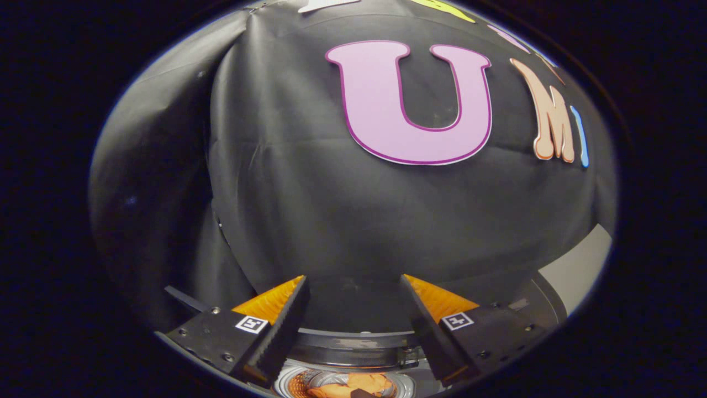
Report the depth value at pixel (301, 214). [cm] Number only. 31.4
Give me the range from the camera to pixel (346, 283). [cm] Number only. 33.4
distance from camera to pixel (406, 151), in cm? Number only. 26.6
